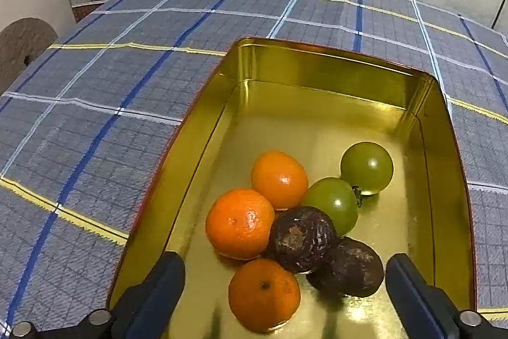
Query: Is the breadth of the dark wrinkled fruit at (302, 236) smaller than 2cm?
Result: no
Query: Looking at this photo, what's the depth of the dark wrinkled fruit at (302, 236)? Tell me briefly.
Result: Somewhere near 14.5cm.
